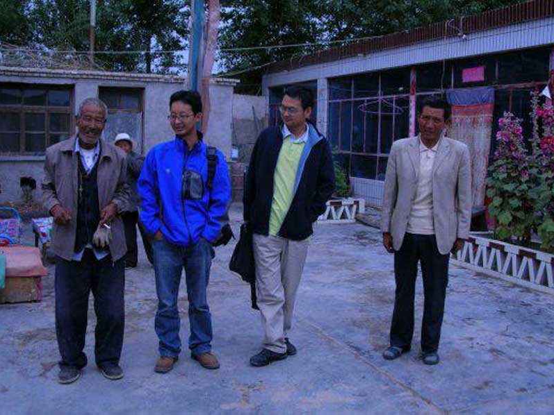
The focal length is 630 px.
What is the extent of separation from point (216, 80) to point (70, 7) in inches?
498

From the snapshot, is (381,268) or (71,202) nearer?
(71,202)

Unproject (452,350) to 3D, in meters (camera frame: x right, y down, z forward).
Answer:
(1.27, 1.03, 4.54)

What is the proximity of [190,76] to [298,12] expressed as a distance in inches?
556

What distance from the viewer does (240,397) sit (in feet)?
12.0

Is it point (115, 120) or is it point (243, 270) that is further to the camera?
point (115, 120)

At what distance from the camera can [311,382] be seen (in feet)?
12.8

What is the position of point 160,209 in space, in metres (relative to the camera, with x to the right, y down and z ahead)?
(-0.73, 0.02, 3.92)

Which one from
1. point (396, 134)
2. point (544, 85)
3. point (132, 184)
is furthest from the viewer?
point (396, 134)

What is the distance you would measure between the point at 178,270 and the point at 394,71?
9680 mm

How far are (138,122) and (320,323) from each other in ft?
31.9

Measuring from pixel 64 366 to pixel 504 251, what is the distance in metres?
5.00

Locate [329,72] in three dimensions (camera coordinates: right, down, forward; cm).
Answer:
(122, -313, 1459)

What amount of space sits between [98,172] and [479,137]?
7583 mm

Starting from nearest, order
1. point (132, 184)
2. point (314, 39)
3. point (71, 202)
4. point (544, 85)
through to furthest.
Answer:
point (71, 202) → point (132, 184) → point (544, 85) → point (314, 39)

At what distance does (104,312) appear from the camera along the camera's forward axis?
3880mm

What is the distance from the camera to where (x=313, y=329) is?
499 centimetres

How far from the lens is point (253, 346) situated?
455 cm

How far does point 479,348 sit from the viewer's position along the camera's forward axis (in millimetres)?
4606

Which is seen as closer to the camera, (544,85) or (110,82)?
(544,85)

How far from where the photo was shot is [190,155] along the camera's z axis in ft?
12.9

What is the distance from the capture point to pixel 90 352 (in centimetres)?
433

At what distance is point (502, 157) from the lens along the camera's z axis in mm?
7373
